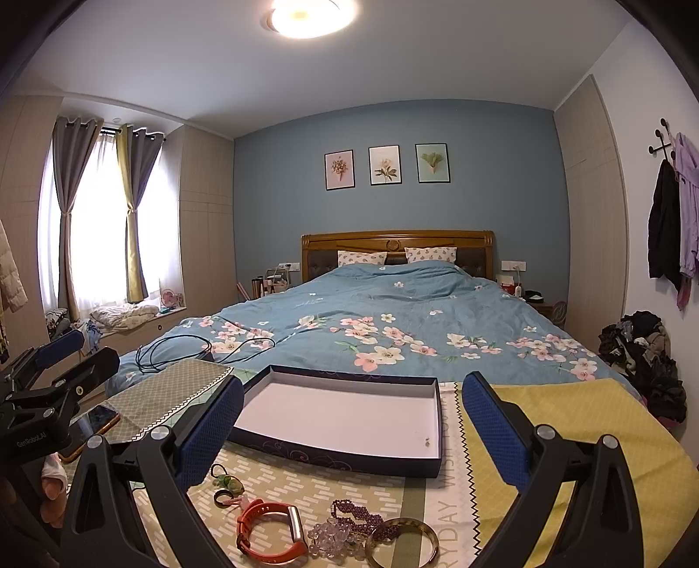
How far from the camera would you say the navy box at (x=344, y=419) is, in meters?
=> 0.359
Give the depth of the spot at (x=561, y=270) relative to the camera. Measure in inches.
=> 79.3
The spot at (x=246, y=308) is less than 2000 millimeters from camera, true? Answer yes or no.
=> Yes.
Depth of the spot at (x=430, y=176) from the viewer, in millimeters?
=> 2208
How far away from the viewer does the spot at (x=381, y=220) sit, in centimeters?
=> 242.5
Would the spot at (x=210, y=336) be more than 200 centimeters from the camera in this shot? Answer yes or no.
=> No.
